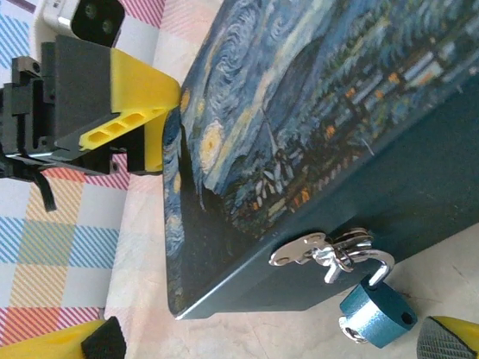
Determine whether the tiny blue-teal padlock at (375, 311) is narrower than 0.05 metres. Yes or no? yes
Please give distance of the hasp at (324, 248) from the painted tin at (337, 95). Use m. about 0.045 metres
How far does the camera sit from the tiny blue-teal padlock at (375, 311) in m? about 0.129 metres
